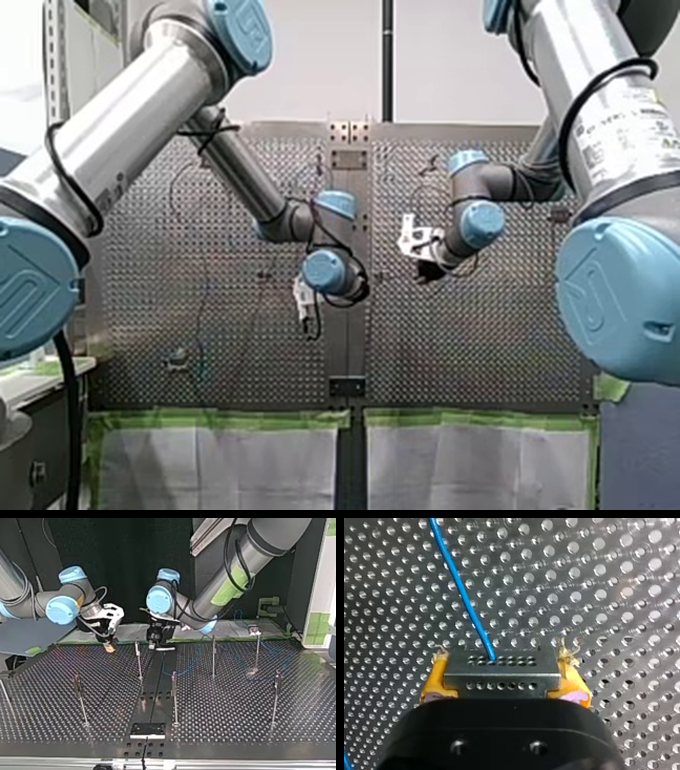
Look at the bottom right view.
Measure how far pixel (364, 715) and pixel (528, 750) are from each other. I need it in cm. Around 41.6 cm, point to point.
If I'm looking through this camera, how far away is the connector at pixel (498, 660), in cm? The camera is 12.4 cm from the connector at pixel (498, 660).
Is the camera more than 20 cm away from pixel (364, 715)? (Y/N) Y
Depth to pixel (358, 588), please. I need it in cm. Close to 35.5 cm.
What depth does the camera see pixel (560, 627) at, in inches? Depth: 11.1 in.
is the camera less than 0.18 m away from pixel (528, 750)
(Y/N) Y
